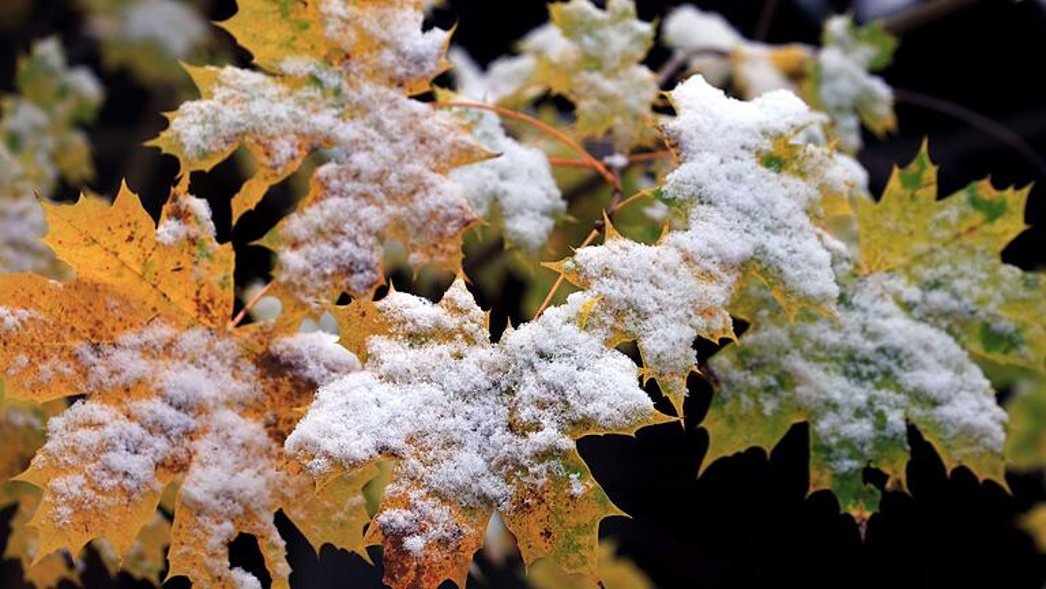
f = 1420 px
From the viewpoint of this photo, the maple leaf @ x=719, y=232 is 409 mm away.
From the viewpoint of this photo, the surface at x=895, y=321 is 464 mm away.
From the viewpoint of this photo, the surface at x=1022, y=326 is 476 mm away.
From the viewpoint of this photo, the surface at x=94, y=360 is 409 mm away.
